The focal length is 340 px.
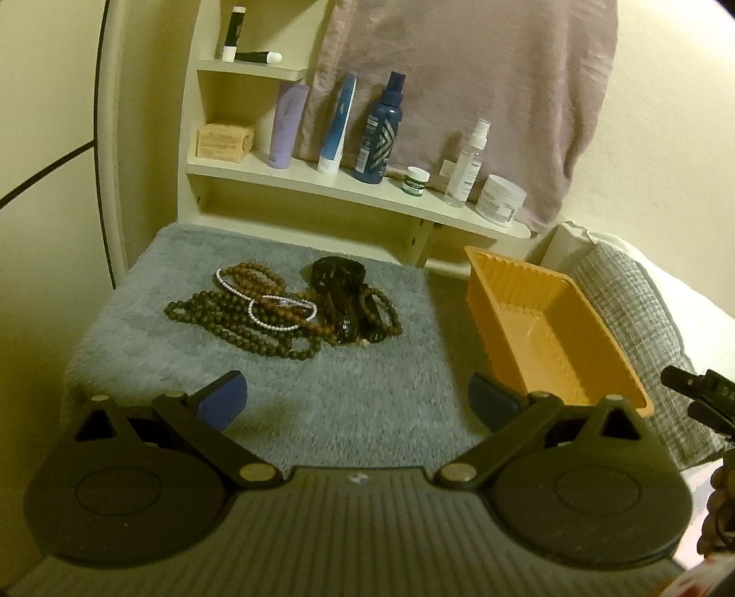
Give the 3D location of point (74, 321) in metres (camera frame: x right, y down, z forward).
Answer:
(-0.464, 0.049, 0.416)

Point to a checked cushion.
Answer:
(643, 312)

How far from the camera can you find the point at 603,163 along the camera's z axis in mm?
492

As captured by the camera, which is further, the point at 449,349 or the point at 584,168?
the point at 584,168

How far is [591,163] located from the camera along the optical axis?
1.622 ft

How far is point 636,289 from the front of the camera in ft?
1.248

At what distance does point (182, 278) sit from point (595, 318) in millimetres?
532

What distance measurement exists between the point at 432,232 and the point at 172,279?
327 millimetres

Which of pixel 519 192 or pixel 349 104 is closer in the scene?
pixel 349 104

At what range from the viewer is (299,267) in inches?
16.44

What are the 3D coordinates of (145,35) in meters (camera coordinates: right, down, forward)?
(-0.305, -0.366, 0.311)

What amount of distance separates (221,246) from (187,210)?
0.268ft

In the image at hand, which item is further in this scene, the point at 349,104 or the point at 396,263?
the point at 396,263

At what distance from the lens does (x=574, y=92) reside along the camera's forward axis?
373mm

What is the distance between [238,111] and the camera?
0.409 metres

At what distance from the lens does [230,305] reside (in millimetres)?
323

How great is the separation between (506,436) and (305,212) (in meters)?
0.484

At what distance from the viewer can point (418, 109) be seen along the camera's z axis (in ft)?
1.343

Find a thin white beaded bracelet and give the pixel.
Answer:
(280, 315)

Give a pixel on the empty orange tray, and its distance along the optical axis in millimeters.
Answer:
[597,368], 367 millimeters

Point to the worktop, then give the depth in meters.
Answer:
[321,404], 0.279 meters
